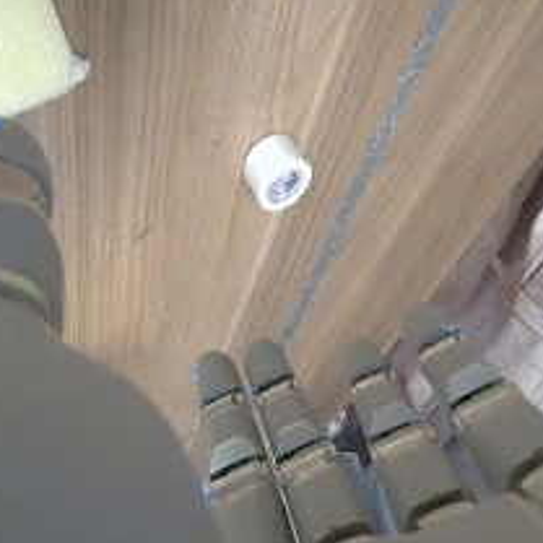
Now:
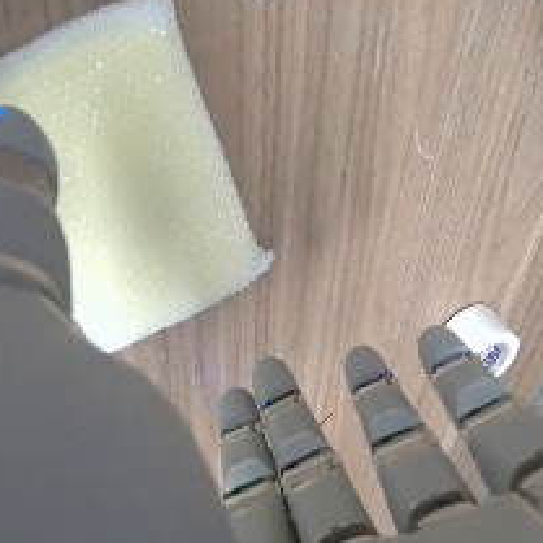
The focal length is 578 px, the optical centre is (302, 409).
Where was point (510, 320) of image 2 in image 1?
[307, 152]
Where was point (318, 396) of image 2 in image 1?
[138, 207]
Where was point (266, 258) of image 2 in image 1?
[82, 67]
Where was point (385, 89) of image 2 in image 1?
out of view
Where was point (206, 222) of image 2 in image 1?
[24, 26]
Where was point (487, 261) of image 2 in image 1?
[284, 94]
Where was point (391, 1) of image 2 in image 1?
out of view
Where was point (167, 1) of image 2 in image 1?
out of view
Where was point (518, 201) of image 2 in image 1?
[309, 41]
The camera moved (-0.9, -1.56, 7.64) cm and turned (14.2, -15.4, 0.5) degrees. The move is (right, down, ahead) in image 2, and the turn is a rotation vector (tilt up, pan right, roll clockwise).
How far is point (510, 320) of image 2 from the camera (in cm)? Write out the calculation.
Match in image 1: (307, 152)
Lens distortion: small, but non-square pixels can throw off triangulation
Depth ≈ 35.6 cm
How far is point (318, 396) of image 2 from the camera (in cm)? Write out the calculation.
Match in image 1: (138, 207)
Lens distortion: small, but non-square pixels can throw off triangulation
Depth ≈ 33.1 cm
